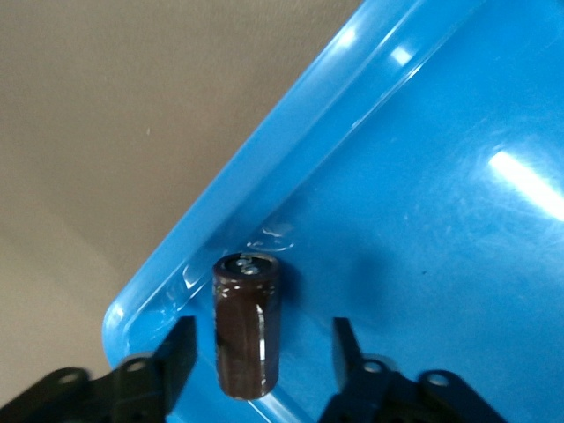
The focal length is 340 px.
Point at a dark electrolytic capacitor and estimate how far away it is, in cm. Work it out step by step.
Location: (245, 277)
Edge pixels: (245, 253), (249, 398)
Apparent span = √((249 - 245)² + (398 - 253)²) = 145 px
True span ≈ 6.0 cm
Distance from the camera = focal length · true span / apparent span = 340 · 6.0 / 145 = 14.1 cm
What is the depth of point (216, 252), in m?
0.150
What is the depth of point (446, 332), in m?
0.147
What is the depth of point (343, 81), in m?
0.104
